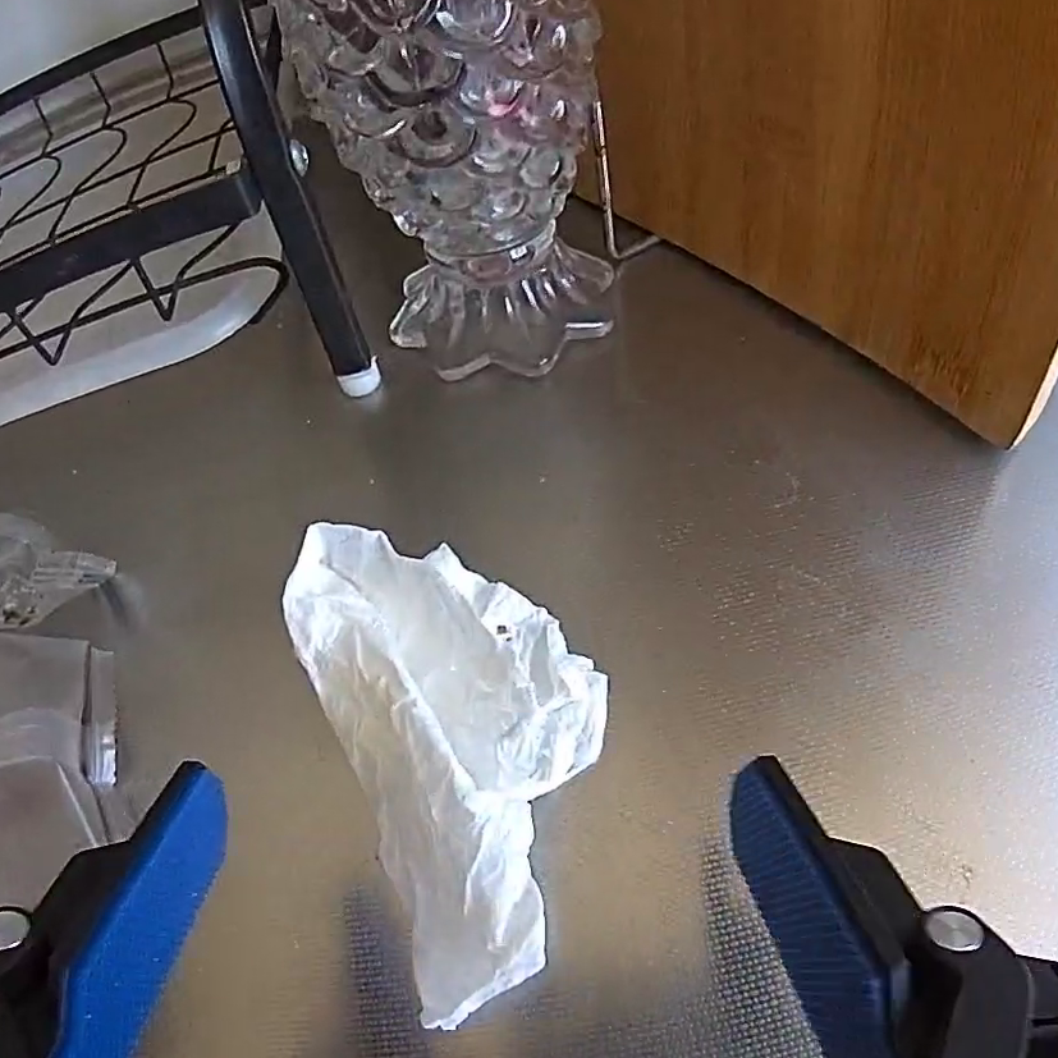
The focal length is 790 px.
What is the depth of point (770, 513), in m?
0.17
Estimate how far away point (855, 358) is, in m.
0.20
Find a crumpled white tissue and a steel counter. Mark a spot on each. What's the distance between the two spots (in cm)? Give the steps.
Crumpled white tissue: at (459, 740), depth ≈ 13.1 cm
Steel counter: at (1048, 691), depth ≈ 13.6 cm
Offset in the image plane ≈ 12.7 cm
Depth offset = 13.6 - 13.1 = 0.5 cm
Total distance = sqrt(offset in the image plane^2 + depth offset^2) = sqrt(12.7^2 + 0.5^2) = 12.7 cm
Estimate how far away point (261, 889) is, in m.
0.15
